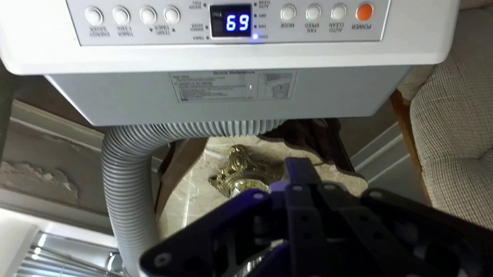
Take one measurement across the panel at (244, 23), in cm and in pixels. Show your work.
Actual span ≈ 30.9 cm
Endpoints: (72, 23), (385, 23)
Span in the image = 385 - 72 = 313 px
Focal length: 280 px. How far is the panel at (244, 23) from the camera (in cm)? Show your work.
Depth = focal length × actual span / span in the image = 280 × 30.9 / 313 = 27.6 cm
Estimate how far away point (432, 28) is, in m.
0.297
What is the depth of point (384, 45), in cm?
30.3
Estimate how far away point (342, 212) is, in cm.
10.3
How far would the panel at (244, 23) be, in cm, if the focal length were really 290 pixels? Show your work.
Depth = focal length × actual span / span in the image = 290 × 30.9 / 313 = 28.6 cm
